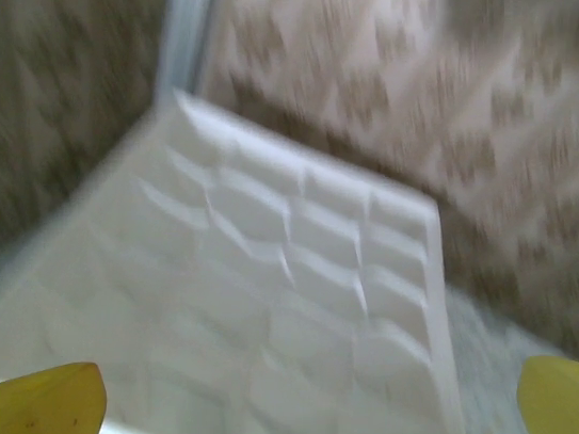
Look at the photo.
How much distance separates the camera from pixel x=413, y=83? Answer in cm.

Approximately 46.0cm.

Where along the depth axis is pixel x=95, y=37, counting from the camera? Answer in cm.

Approximately 39.9cm.

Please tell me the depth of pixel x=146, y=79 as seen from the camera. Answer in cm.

Approximately 51.3cm.

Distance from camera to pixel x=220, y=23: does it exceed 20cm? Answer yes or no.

Yes.

